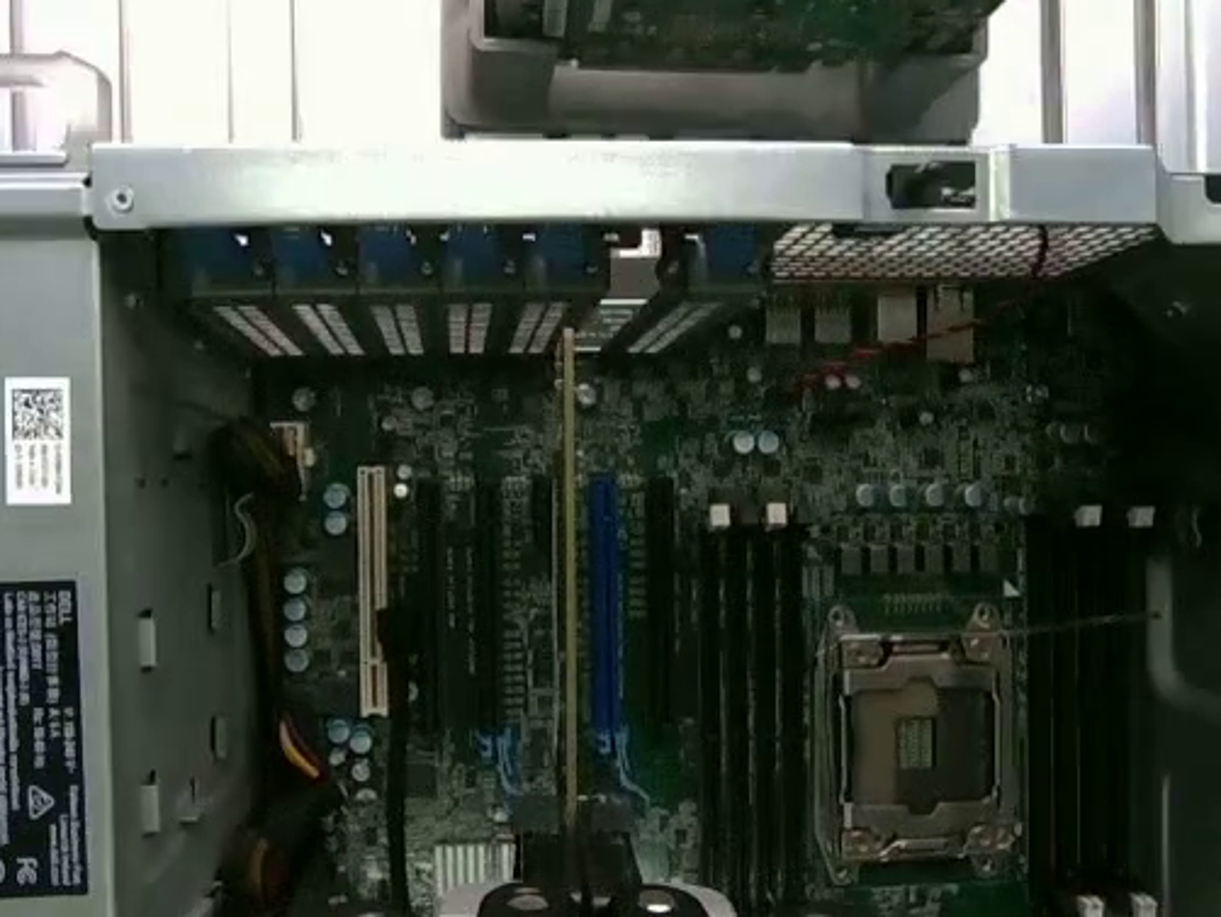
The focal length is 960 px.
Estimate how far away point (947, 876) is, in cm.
35.6
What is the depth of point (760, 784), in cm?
34.9
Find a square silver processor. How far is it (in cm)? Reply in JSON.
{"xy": [915, 735], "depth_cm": 35.2}
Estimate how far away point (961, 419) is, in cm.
35.7
